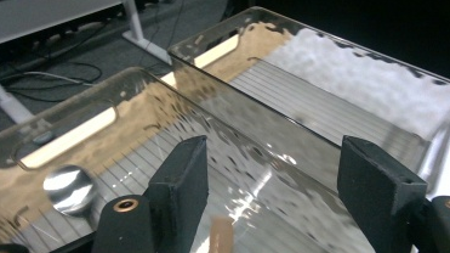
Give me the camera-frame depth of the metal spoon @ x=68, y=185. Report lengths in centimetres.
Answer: 22.0 centimetres.
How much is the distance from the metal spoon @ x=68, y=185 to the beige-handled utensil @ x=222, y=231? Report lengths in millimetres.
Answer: Best guess: 135 millimetres.
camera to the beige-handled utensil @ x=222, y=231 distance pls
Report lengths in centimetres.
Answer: Maybe 22.1 centimetres.
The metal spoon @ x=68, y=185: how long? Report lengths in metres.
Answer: Around 0.048 metres, longest side.
